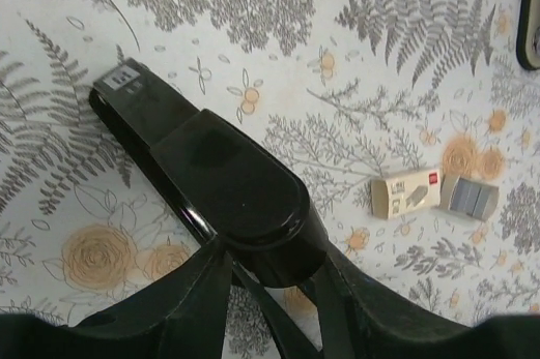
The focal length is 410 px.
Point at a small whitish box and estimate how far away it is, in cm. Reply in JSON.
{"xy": [402, 193], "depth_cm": 30.1}
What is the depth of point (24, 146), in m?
0.21
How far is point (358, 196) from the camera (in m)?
0.31
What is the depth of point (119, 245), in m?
0.24
